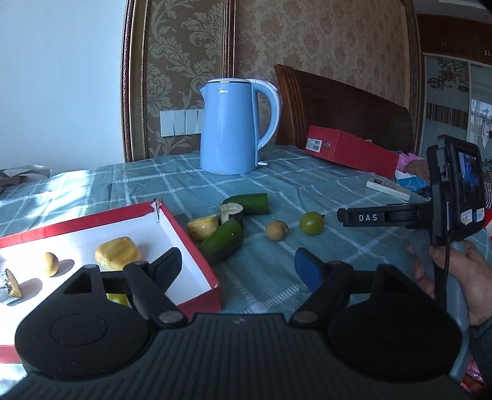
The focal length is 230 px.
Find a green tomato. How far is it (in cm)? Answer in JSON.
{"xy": [311, 223], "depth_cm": 30.5}
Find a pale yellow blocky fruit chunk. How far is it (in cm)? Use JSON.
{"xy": [117, 253], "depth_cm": 21.9}
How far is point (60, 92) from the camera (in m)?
0.53
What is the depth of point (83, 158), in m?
0.63
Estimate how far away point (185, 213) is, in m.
0.36
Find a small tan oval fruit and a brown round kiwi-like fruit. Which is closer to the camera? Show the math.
Small tan oval fruit: at (51, 264), depth ~ 18.3 cm
Brown round kiwi-like fruit: at (277, 230), depth ~ 29.2 cm
Depths: 18.3 < 29.2
Closer: small tan oval fruit
